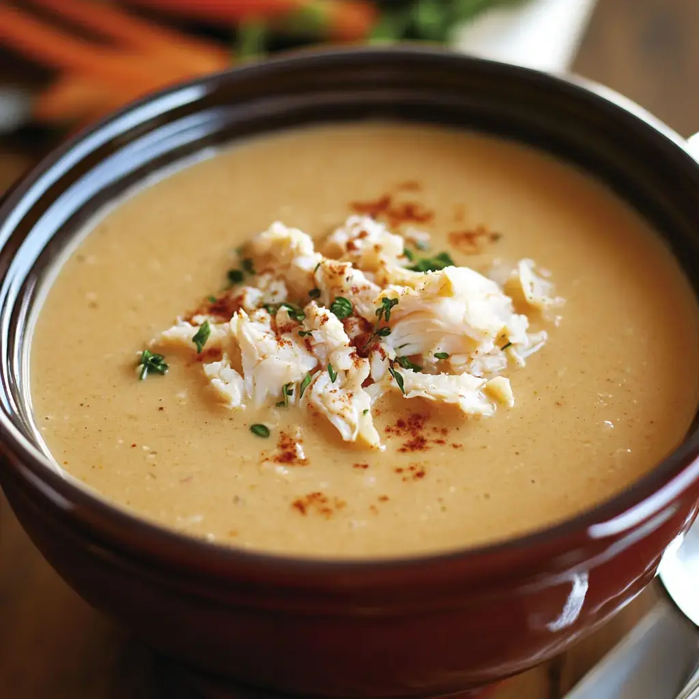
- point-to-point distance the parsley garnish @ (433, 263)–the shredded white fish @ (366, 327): 1 inch
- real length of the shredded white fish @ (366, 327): 3 inches
